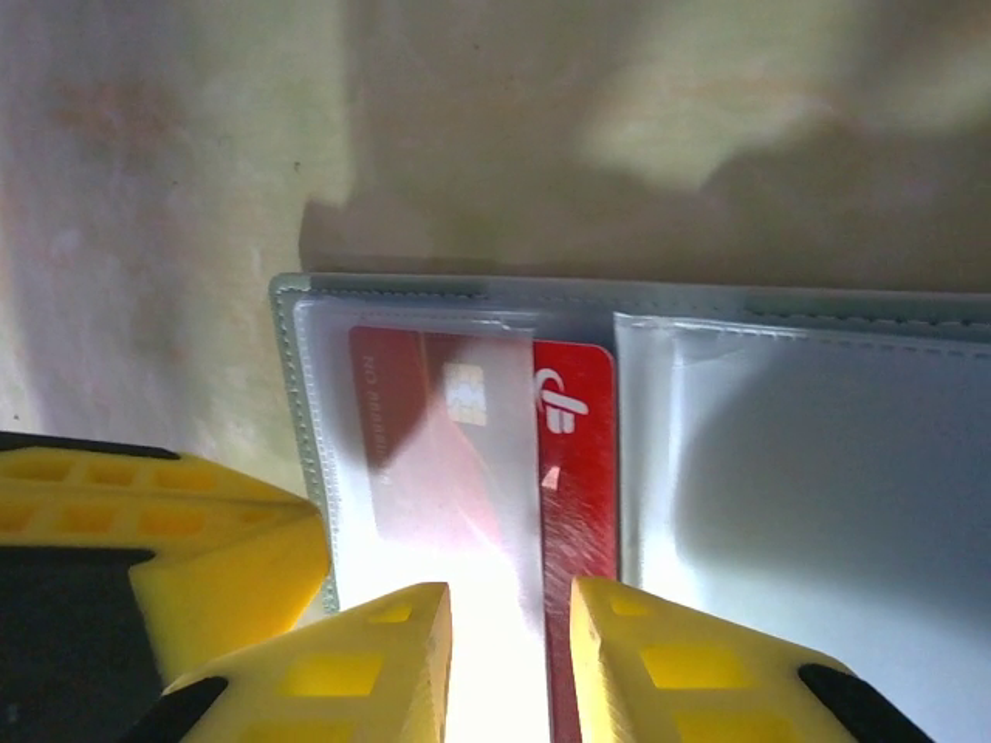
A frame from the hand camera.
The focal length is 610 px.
Input: Would the card holder at (807,429) need to be nudged right or left to be horizontally centred in the image?
[A] right
[B] left
Output: [B]
Input: Someone wants to drag the red credit card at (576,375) to the card holder at (807,429). Do they drag it right or left in the picture?
[A] left
[B] right
Output: [B]
Input: The gripper should steer clear of the red credit card. Does that mean moving down or up in the image?
[A] down
[B] up
Output: [A]
